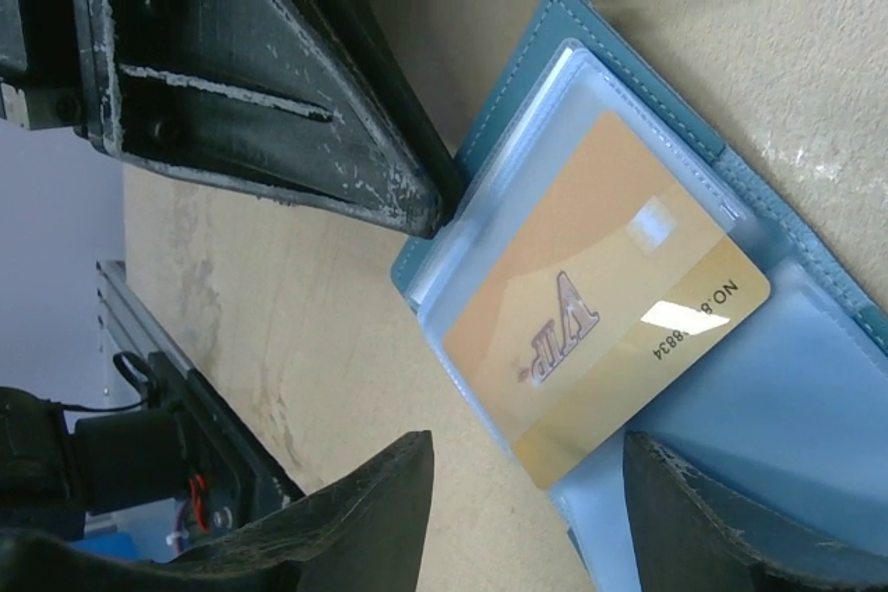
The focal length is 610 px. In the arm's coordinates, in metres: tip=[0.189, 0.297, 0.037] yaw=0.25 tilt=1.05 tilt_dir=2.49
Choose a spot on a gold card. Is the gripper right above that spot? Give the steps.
Gold card: pixel (623, 285)
Spot straight below the gripper: (555, 444)
Offset right in the image ≈ 0.023 m
Offset up in the image ≈ 0.039 m
Image right, in the arm's axes = (cos(yaw), sin(yaw)) = (cos(0.25), sin(0.25)) = (0.969, 0.247)
Image up, in the arm's axes = (-sin(yaw), cos(yaw)) = (-0.247, 0.969)
Move = offset right · image right + offset up · image up = 0.023 · (0.969, 0.247) + 0.039 · (-0.247, 0.969) = (0.013, 0.043) m
New position = tip + move = (0.189, 0.297) + (0.013, 0.043) = (0.202, 0.340) m
Distance to move = √(0.013² + 0.043²) = 0.045 m
Lined up (within 0.02 m)? 0.045 ≥ 0.02, so no
